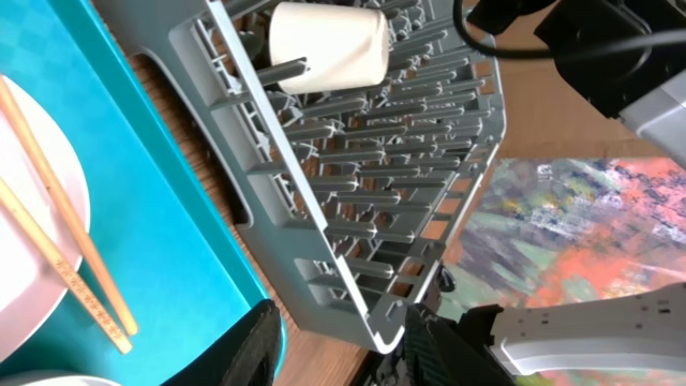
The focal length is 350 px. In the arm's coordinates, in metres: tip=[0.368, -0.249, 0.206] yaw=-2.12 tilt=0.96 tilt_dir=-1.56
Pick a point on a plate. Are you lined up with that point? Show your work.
Plate: at (32, 285)
Spot straight below the gripper: (97, 241)
Gap right in the picture ~ -0.034 m
Gap up in the picture ~ -0.021 m
Picture right, in the arm's axes = (cos(yaw), sin(yaw)) = (cos(-2.12), sin(-2.12)) = (-0.522, -0.853)
Picture up, in the arm's axes = (-sin(yaw), cos(yaw)) = (0.853, -0.522)
Move = gap right * picture right + gap up * picture up = -0.034 * (-0.522, -0.853) + (-0.021) * (0.853, -0.522) = (0.000, 0.040) m
New position = tip + move = (0.368, -0.249) + (0.000, 0.040) = (0.368, -0.209) m
Length of the move = sqrt(0.000**2 + 0.040**2) = 0.040 m
Lined up (within 0.02 m)? 0.040 >= 0.02, so no
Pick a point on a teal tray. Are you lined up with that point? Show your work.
Teal tray: at (187, 280)
Spot straight below the gripper: (97, 241)
Gap right in the picture ~ 0.062 m
Gap up in the picture ~ -0.038 m
Picture right, in the arm's axes = (cos(yaw), sin(yaw)) = (cos(-2.12), sin(-2.12)) = (-0.522, -0.853)
Picture up, in the arm's axes = (-sin(yaw), cos(yaw)) = (0.853, -0.522)
Move = gap right * picture right + gap up * picture up = 0.062 * (-0.522, -0.853) + (-0.038) * (0.853, -0.522) = (-0.065, -0.033) m
New position = tip + move = (0.368, -0.249) + (-0.065, -0.033) = (0.303, -0.282) m
Length of the move = sqrt((-0.065)**2 + (-0.033)**2) = 0.073 m
Lined up (within 0.02 m)? 0.073 >= 0.02, so no
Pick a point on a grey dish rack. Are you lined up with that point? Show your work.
Grey dish rack: at (351, 162)
Spot straight below the gripper: (97, 241)
Gap right in the picture ~ 0.212 m
Gap up in the picture ~ 0.065 m
Picture right, in the arm's axes = (cos(yaw), sin(yaw)) = (cos(-2.12), sin(-2.12)) = (-0.522, -0.853)
Picture up, in the arm's axes = (-sin(yaw), cos(yaw)) = (0.853, -0.522)
Move = gap right * picture right + gap up * picture up = 0.212 * (-0.522, -0.853) + 0.065 * (0.853, -0.522) = (-0.055, -0.215) m
New position = tip + move = (0.368, -0.249) + (-0.055, -0.215) = (0.313, -0.464) m
Length of the move = sqrt((-0.055)**2 + (-0.215)**2) = 0.222 m
Lined up (within 0.02 m)? 0.222 >= 0.02, so no
